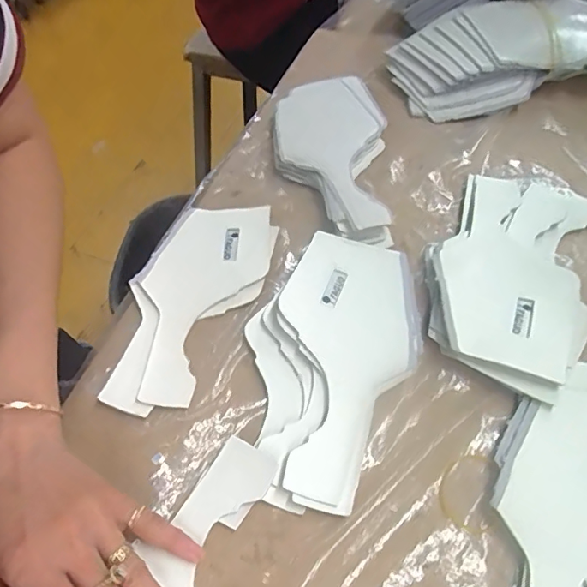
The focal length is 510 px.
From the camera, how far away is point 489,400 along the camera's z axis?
1.100 feet

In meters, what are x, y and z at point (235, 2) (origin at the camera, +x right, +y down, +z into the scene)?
(-0.092, -0.442, 0.837)

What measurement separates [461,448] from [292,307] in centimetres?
14.5

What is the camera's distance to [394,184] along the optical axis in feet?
1.529

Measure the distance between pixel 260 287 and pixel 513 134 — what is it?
292 millimetres

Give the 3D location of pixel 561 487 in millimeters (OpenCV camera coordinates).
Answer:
(155, 113, 290)

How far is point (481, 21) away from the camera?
516mm

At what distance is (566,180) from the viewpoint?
1.495 ft

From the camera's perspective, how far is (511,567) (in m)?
0.268

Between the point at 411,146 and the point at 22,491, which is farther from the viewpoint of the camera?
the point at 411,146

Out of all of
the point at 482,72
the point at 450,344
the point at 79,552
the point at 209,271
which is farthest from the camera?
the point at 482,72

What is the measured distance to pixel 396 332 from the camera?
0.356 meters

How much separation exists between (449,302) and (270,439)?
6.20 inches

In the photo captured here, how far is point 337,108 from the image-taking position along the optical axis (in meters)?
0.501

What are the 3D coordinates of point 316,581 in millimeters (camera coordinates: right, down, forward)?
(12, 156, 260)

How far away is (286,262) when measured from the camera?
16.00 inches

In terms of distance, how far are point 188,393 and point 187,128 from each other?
260.6cm

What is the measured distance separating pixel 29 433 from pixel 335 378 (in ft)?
0.618

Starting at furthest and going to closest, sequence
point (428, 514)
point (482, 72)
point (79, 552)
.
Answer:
point (482, 72) → point (428, 514) → point (79, 552)

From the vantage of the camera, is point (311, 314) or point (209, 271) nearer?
point (311, 314)

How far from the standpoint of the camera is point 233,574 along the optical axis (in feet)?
0.885

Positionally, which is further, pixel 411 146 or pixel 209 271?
pixel 411 146

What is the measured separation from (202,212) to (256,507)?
25.4 cm
